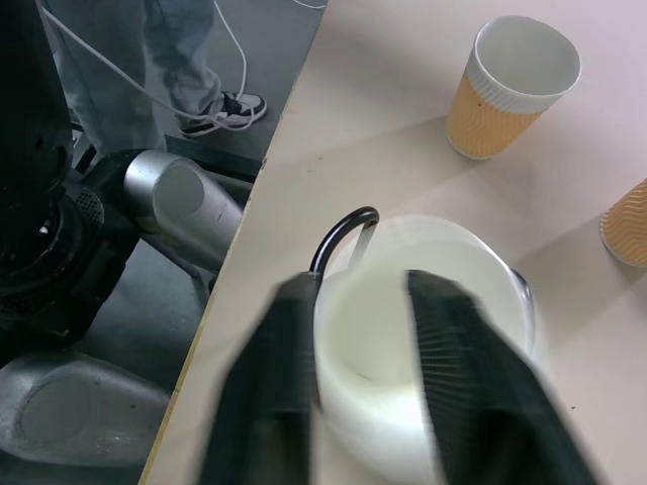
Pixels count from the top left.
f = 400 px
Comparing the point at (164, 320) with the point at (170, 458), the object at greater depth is the point at (164, 320).
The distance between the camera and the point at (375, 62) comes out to 37.1 centimeters.
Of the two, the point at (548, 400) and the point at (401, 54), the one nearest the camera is the point at (548, 400).
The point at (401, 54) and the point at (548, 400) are 37.8 centimeters apart.
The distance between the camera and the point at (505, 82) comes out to 29.6 centimeters.
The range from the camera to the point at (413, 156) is 33.4 centimeters.
